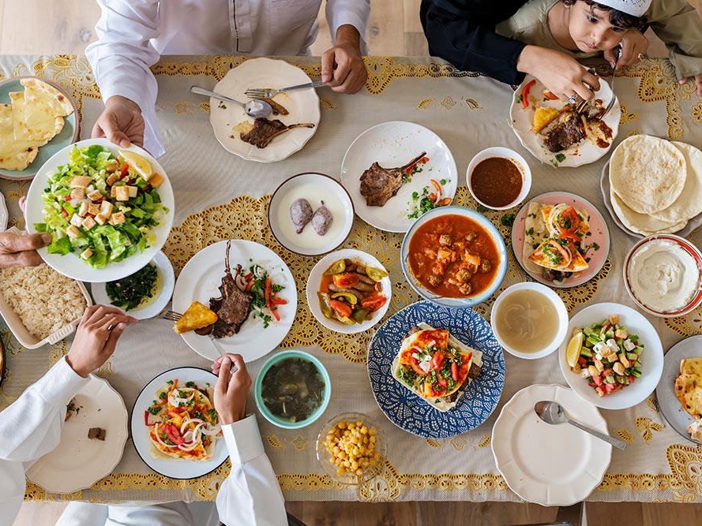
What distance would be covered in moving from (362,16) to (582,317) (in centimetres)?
181

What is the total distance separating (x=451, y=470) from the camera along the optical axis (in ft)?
7.45

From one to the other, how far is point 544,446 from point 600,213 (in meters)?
1.10

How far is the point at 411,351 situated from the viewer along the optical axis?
2.25 meters

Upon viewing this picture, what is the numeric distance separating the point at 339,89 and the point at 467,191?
77 cm

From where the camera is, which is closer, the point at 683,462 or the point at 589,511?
the point at 683,462

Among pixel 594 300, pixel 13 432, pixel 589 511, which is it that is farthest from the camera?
pixel 589 511

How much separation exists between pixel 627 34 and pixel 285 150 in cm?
166

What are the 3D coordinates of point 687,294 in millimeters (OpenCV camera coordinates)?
(1505, 141, 2377)

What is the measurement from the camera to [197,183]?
243 centimetres

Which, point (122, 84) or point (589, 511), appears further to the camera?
point (589, 511)

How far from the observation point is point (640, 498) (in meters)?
2.30

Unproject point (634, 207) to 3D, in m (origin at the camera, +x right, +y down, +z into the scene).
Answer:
(1.29, -0.26, 2.42)

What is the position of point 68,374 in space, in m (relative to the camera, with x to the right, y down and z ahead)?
(-1.13, 0.45, 2.07)

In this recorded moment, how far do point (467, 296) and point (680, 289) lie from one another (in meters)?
0.98

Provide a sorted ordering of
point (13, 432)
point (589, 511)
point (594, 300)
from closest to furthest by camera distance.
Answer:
point (13, 432), point (594, 300), point (589, 511)

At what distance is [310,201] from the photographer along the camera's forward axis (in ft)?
7.88

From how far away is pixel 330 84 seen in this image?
8.09ft

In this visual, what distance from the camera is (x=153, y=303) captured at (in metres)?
2.28

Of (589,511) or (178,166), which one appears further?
(589,511)

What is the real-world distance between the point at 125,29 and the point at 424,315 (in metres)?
1.83

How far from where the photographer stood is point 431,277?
2.33 m

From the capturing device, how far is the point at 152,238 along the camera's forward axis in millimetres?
1978
